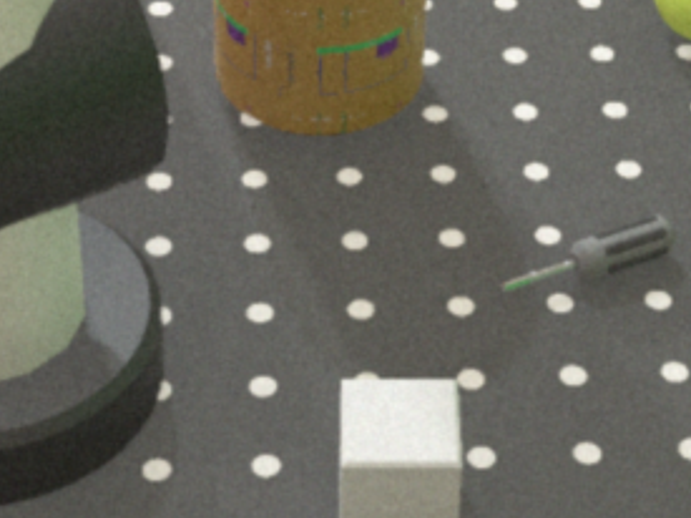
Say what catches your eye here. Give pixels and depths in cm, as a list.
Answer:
- block (400, 461): 73.2 cm

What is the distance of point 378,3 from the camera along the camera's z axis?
2.826 ft

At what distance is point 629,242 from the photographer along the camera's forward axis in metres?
0.843

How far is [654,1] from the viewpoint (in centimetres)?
97.5

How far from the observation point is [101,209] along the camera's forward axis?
873 millimetres

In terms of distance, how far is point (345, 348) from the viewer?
82.2 centimetres

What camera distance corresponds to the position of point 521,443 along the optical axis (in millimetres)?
790

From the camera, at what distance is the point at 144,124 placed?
2.322ft
